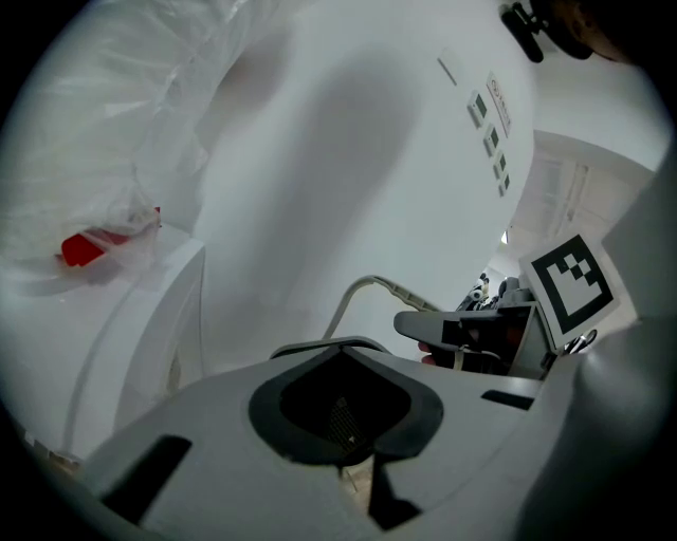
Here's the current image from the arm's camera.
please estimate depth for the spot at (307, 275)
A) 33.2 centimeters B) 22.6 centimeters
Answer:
A
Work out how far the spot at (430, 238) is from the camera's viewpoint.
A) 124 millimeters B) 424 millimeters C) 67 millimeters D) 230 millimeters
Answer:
B
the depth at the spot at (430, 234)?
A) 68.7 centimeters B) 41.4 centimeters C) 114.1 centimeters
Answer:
B
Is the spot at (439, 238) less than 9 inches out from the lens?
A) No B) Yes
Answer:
A
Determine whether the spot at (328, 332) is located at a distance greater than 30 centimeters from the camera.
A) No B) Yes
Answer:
B
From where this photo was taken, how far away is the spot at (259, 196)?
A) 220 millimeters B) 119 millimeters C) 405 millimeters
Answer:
A
